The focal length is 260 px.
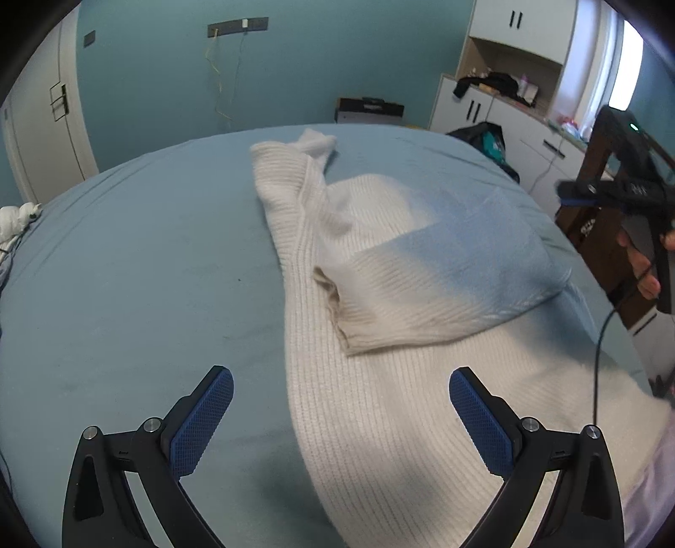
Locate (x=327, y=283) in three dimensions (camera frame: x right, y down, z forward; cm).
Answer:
(-1.6, -1.3, 29.0)

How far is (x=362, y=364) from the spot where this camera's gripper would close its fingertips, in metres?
0.128

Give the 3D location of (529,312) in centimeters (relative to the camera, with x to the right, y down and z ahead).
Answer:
(29.3, 2.8, 33.3)

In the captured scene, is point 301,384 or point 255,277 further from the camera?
point 255,277

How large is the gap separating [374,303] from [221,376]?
219 millimetres

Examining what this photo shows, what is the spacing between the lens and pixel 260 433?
22.2 cm

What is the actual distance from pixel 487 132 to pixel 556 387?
57.99 inches

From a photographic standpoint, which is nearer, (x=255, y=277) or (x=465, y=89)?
(x=255, y=277)

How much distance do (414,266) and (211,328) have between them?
0.269m

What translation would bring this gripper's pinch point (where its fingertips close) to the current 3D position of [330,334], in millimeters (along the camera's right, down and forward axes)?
(-11, 6, 137)

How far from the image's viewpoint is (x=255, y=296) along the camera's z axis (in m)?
0.318

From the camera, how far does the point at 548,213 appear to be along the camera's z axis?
101.9cm

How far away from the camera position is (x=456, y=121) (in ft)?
4.729

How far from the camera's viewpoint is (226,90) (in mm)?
1100

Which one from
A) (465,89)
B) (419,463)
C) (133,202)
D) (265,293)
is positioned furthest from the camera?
(465,89)

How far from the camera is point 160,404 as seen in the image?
217mm

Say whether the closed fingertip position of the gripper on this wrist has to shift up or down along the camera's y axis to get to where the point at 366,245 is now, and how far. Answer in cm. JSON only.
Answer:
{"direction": "up", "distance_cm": 10.2}

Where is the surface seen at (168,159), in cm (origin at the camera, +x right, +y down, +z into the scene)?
(-48.3, -37.4, 53.5)

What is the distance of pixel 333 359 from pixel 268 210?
224mm

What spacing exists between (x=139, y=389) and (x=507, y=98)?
6.411ft

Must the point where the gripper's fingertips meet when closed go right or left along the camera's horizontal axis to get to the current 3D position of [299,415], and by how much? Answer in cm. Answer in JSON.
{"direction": "left", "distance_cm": 3.9}

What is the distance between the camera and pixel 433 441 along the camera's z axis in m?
0.209

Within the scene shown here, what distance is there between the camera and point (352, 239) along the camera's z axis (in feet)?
1.192

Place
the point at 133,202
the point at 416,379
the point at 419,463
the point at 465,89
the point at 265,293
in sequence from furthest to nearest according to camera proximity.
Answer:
the point at 465,89, the point at 133,202, the point at 265,293, the point at 416,379, the point at 419,463

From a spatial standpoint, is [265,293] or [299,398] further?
[265,293]

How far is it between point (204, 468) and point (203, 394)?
0.190 meters

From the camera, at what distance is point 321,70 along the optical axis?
3.871 feet
